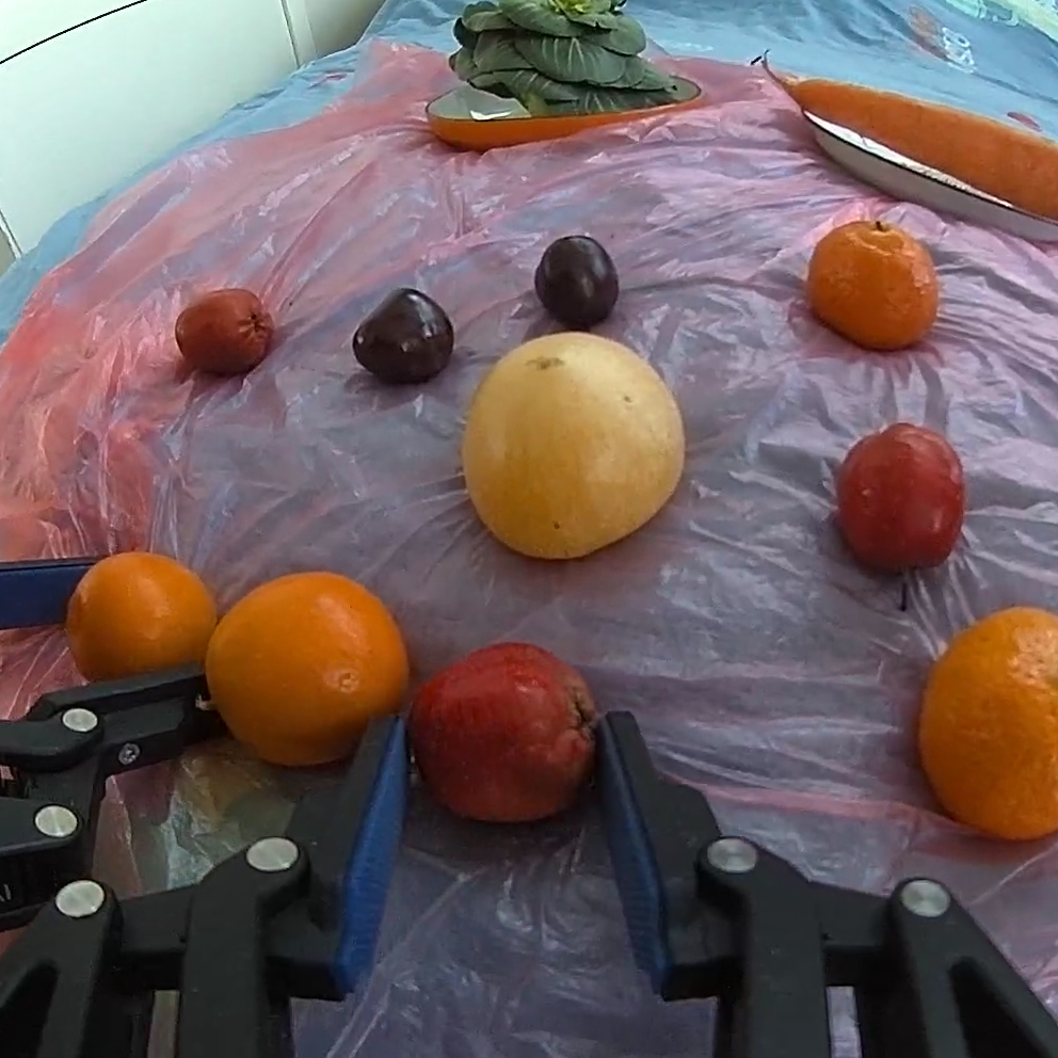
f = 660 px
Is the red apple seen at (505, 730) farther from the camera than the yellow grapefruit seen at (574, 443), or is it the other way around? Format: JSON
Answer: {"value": "yellow grapefruit"}
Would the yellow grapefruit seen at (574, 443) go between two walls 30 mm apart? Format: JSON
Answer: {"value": false}
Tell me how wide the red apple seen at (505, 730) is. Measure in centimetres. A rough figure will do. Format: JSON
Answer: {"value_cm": 3}
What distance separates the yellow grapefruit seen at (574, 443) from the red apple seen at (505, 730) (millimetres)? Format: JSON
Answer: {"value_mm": 59}
